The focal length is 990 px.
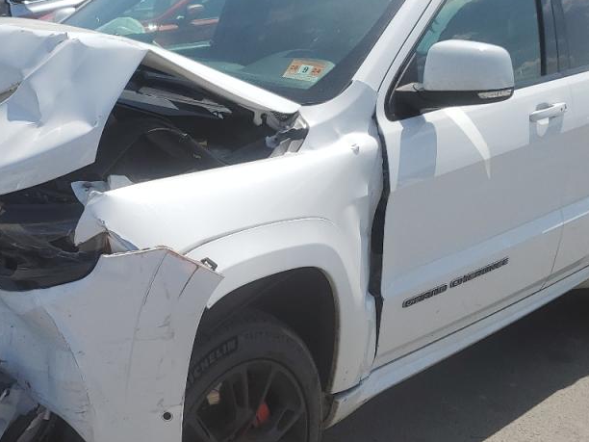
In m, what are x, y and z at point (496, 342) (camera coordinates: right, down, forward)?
(1.02, 0.62, 5.14)

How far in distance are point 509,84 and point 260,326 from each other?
3.79 feet

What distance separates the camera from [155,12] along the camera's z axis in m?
3.93

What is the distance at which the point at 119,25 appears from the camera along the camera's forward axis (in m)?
3.94

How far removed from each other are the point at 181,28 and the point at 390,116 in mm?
1007

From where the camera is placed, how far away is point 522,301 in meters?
4.11

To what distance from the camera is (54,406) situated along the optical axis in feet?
7.72

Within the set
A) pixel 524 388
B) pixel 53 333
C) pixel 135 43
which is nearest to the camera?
pixel 53 333

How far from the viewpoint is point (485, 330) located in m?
3.89

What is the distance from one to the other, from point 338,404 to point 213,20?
1521 mm

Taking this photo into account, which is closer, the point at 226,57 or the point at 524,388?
the point at 226,57

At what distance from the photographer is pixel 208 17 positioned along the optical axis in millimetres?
3766

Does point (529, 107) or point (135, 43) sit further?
point (529, 107)

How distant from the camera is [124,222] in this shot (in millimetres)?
2345

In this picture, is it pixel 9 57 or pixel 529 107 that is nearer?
pixel 9 57

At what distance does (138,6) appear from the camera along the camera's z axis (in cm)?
402

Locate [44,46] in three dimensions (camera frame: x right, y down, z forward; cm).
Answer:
(-73, -51, 282)

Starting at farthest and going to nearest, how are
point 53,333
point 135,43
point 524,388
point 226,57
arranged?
point 524,388, point 226,57, point 135,43, point 53,333

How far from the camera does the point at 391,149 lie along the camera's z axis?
318 cm

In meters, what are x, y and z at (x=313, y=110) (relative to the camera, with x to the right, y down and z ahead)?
(0.06, -0.34, 3.08)

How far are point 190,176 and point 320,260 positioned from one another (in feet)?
1.58

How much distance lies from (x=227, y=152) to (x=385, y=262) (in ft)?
2.08

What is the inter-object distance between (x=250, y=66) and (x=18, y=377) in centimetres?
149
